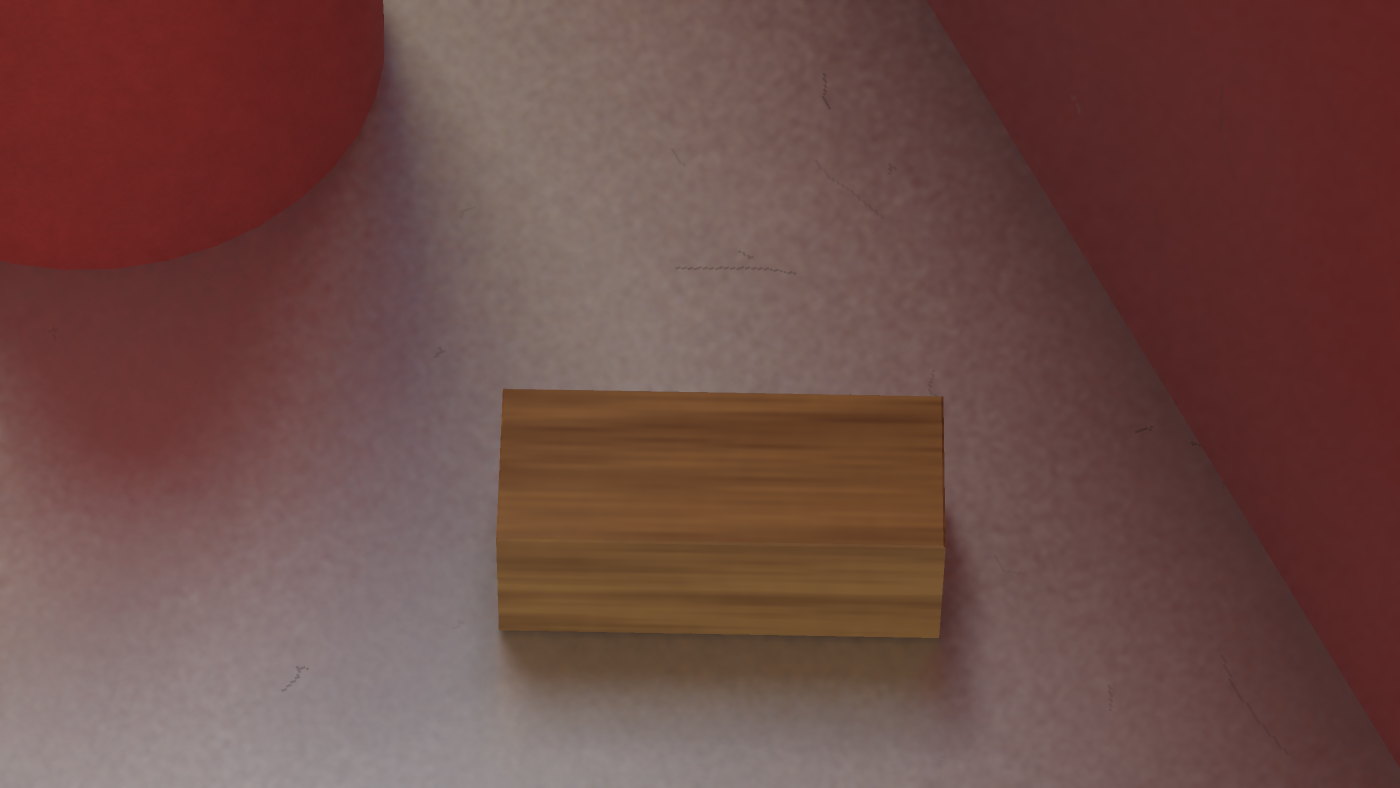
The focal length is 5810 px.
Q: Could you work out the distance between the point at x=929, y=510 and the block at pixel x=721, y=513?
A: roughly 2.8 cm
Q: How far back from the lens is the point at x=225, y=74?
A: roughly 81.6 cm
Q: 40 cm — is the point at x=901, y=602 closer than that to the camera?
A: no
